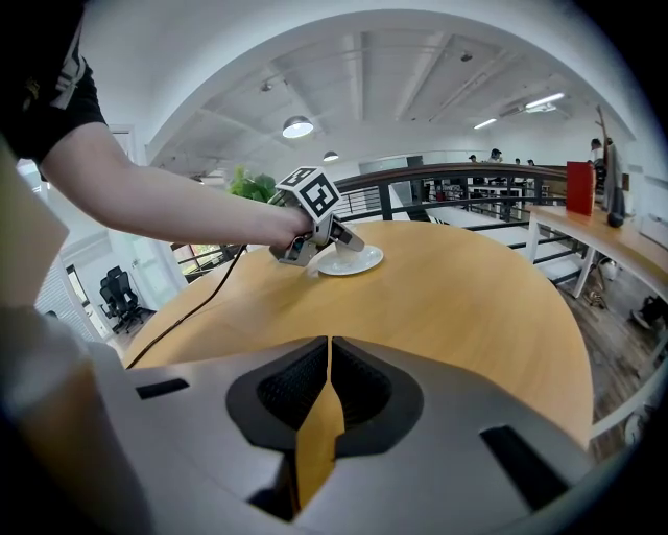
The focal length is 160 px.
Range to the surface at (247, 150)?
about 4.11 metres

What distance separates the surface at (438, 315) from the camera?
about 0.17 metres

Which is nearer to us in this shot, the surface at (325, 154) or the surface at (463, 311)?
the surface at (463, 311)

